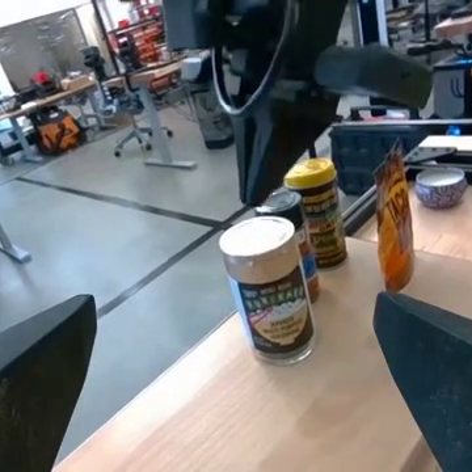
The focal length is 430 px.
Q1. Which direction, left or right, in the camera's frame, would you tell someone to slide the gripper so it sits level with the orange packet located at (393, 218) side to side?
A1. Right

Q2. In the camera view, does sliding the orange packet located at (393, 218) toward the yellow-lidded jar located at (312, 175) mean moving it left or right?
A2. Left

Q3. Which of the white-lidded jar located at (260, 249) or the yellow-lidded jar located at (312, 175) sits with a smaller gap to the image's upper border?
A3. The yellow-lidded jar

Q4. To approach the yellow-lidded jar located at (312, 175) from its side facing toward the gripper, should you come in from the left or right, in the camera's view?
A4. Left

